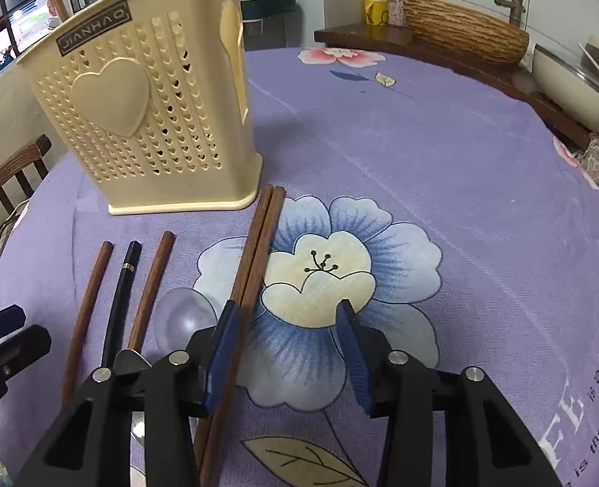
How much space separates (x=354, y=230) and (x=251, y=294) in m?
0.07

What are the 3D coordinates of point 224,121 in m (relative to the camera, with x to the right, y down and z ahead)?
(-0.039, -0.065, 0.129)

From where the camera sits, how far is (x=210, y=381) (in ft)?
0.23

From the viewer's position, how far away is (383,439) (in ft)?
0.32

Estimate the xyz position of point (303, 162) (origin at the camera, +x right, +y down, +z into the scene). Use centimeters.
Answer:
(0.3, -6.4, 20.8)

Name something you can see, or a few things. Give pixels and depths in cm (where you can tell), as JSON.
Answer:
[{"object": "round tabletop", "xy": [440, 165], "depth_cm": 20.0}, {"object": "clear spoon", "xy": [184, 315]}]

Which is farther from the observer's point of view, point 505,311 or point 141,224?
point 141,224

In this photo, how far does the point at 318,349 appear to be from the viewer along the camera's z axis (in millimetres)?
126

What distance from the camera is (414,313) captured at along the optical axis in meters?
0.13

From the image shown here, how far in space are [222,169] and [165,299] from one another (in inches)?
3.37

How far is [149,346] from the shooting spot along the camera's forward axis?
0.13m

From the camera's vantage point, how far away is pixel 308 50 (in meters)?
0.40

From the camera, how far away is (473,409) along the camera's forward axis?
0.168 ft

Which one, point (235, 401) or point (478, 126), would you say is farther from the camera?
point (478, 126)

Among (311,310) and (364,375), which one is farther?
(311,310)

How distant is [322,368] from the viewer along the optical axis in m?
0.12

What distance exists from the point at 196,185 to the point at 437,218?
0.540 feet

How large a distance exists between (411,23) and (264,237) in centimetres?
74.6
